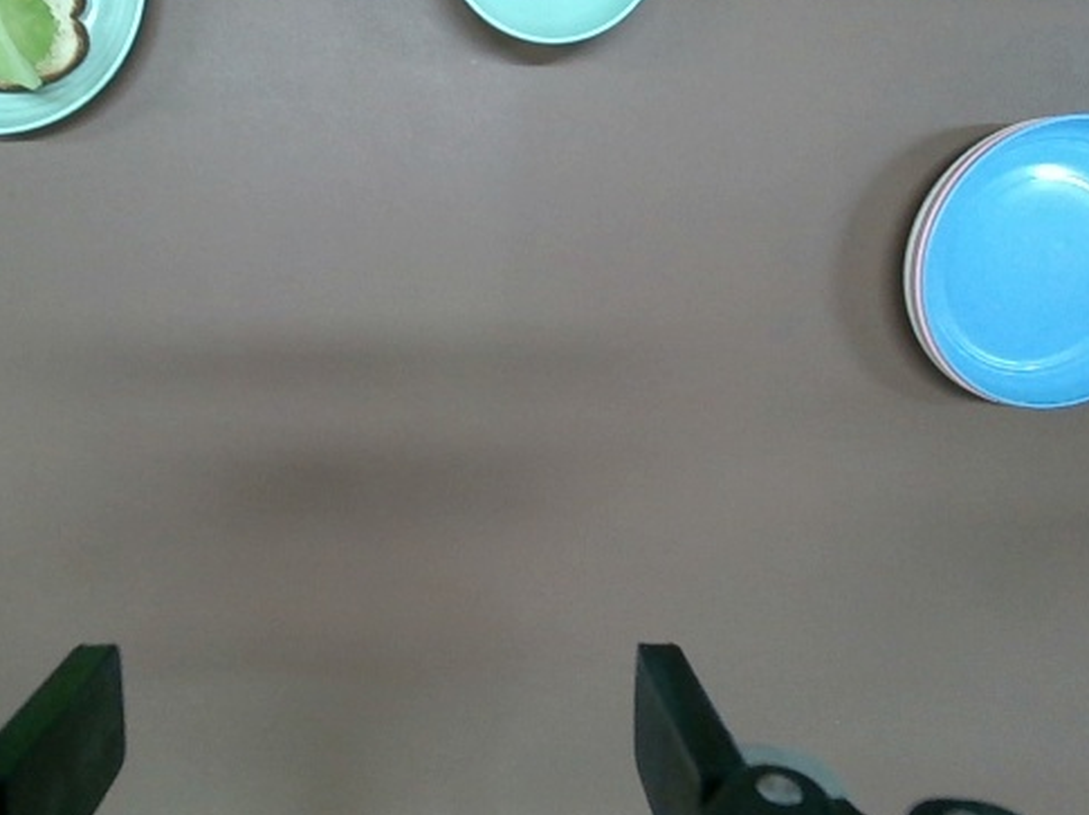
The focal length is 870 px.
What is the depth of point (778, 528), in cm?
63.6
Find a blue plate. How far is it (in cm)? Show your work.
Location: (1036, 241)
Edge pixels: (1030, 122), (1030, 405)
Span in the image = 405 - 122 = 283 px
Physical span: about 19.5 cm
Distance = focal length * physical span / span in the image = 870 * 19.5 / 283 = 59.9 cm
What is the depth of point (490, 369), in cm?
59.8
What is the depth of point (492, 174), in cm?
57.5
